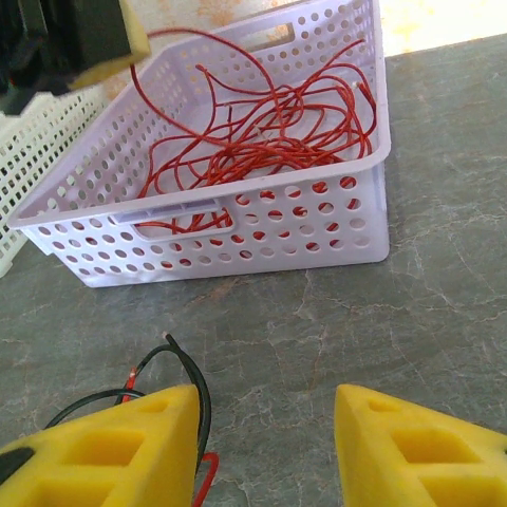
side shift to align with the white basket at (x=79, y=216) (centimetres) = left 11.4
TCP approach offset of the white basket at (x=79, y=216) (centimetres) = 16.6
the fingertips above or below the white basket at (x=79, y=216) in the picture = below
